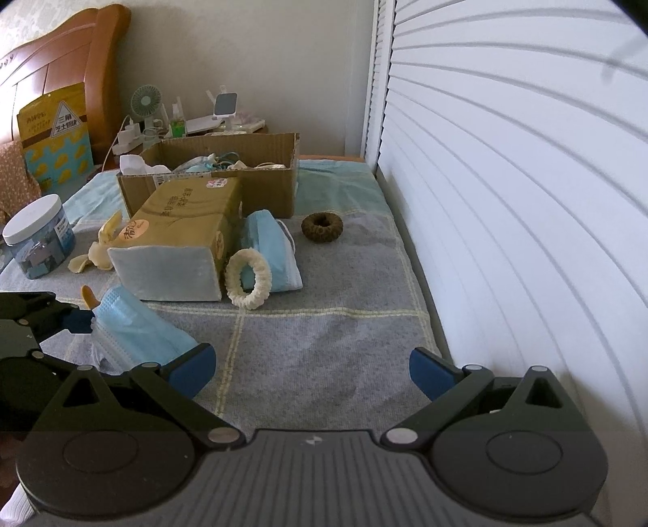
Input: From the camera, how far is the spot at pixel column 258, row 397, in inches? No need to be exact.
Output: 7 inches
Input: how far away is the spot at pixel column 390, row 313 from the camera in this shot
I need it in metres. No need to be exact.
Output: 0.25 metres
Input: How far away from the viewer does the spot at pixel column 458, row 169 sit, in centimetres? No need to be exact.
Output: 22 centimetres
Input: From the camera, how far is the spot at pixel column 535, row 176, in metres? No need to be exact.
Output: 0.12 metres
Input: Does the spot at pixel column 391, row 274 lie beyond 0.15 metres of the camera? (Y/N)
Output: Y
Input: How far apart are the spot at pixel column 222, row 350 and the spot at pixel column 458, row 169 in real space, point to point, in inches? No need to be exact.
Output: 9 inches
